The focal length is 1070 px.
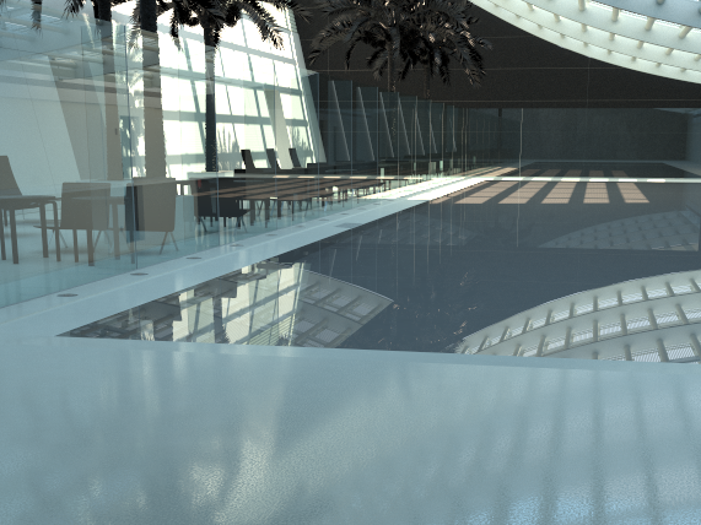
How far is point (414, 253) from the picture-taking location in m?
14.8

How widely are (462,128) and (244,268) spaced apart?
99.4ft

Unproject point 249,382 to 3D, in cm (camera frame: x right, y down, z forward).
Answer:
(-62, 74, 661)

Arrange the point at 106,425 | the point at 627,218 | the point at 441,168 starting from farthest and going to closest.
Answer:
the point at 441,168, the point at 627,218, the point at 106,425

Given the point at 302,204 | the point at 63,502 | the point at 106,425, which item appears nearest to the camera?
the point at 63,502

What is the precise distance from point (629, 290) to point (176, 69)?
6176 millimetres

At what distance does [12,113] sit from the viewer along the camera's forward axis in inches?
387

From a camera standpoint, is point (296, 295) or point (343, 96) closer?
point (296, 295)

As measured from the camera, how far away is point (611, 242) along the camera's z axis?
16.4 meters

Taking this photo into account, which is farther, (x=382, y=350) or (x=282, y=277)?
(x=282, y=277)

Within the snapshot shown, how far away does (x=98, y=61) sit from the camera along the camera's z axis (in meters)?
11.5

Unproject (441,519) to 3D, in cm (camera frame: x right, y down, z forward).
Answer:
(36, 101, 414)

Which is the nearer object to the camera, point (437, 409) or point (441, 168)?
point (437, 409)

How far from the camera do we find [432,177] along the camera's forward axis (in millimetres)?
35110

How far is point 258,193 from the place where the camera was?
666 inches

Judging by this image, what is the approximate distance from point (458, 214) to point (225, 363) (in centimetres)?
1589

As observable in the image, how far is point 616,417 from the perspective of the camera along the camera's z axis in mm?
5734

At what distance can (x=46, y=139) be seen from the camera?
10.4 m

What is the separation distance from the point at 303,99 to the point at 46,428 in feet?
47.4

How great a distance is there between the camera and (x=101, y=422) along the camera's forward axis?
5.64 meters

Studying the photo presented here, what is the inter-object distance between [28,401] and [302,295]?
4852 millimetres

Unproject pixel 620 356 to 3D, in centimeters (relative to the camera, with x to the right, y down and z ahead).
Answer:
(194, 67, 765)

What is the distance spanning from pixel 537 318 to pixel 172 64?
20.7 ft
